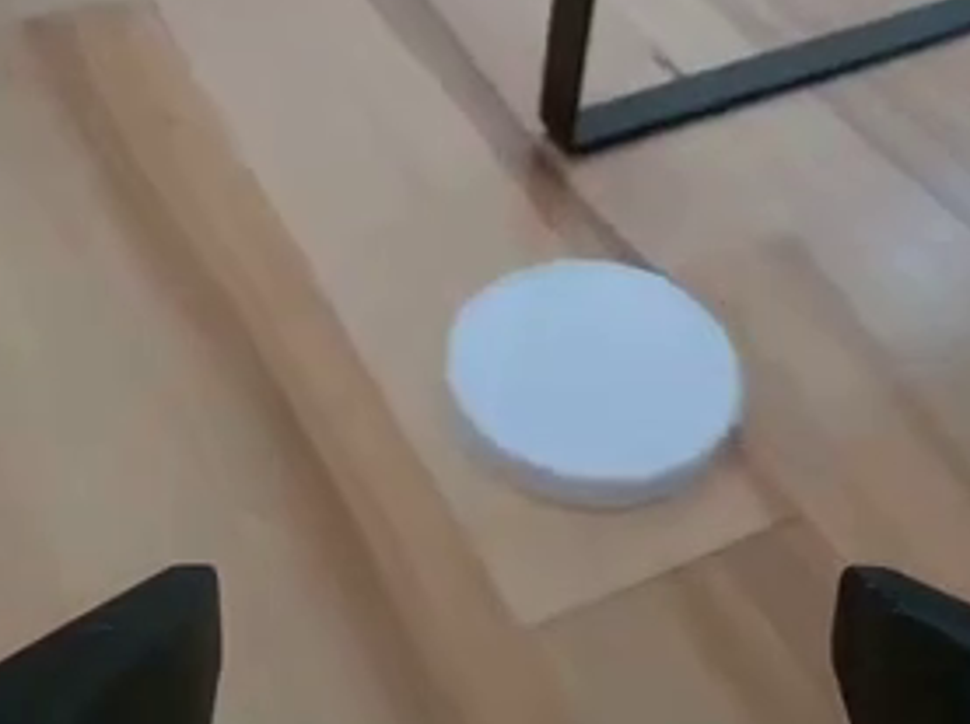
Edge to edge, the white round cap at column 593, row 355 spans 4.5 centimeters.
